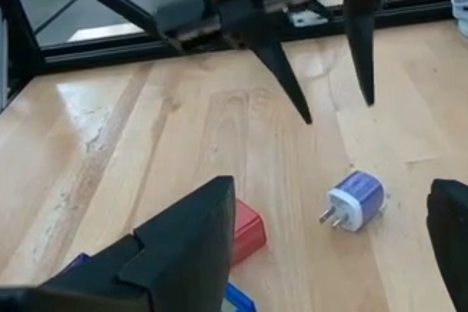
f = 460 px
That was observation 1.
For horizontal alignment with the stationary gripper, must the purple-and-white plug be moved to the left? yes
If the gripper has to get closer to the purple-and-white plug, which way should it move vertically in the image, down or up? down
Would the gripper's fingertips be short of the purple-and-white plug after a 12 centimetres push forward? yes
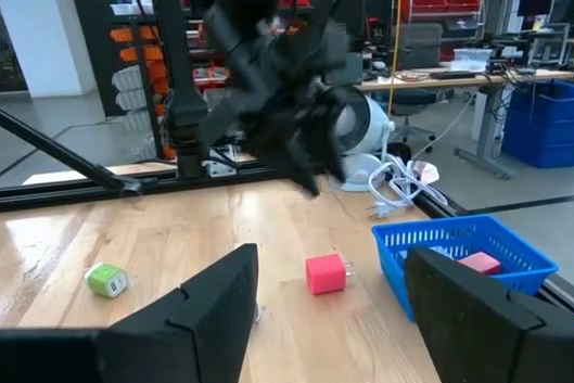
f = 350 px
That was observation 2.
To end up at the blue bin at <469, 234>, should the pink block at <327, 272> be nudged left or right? right
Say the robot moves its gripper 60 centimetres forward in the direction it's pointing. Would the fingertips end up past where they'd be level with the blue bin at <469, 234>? yes
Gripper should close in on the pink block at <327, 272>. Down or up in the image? down
